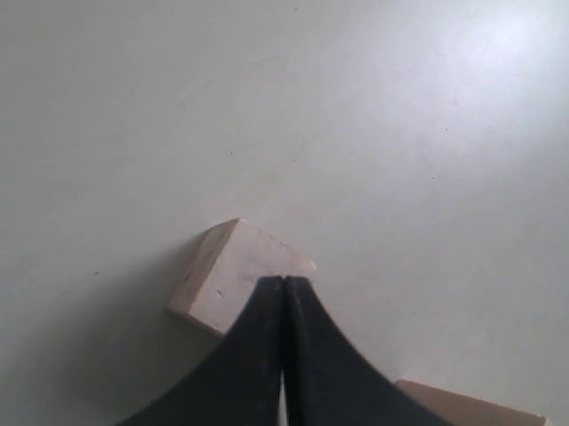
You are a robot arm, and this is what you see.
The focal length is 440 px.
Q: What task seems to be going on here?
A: The gripper seems to be approaching a pale block, perhaps to pick it up.
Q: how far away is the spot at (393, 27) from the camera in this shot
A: 29.0cm
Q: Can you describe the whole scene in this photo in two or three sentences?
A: A pale, block-shaped object rests on a plain, light grey surface, with a dark pointed shape that is probably part of the gripper reaching in from the bottom edge. Part of another tan object shows in the bottom right corner. The rest of the surface is mostly bare, with a few small dark specks.
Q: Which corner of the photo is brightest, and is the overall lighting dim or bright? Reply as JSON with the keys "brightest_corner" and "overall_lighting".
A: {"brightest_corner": "top right", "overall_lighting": "dim"}
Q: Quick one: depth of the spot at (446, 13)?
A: 31.9cm
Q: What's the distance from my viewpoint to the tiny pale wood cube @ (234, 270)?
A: 16.4cm
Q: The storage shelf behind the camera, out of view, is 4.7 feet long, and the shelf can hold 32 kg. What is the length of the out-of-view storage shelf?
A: The storage shelf is 4.7 feet long.
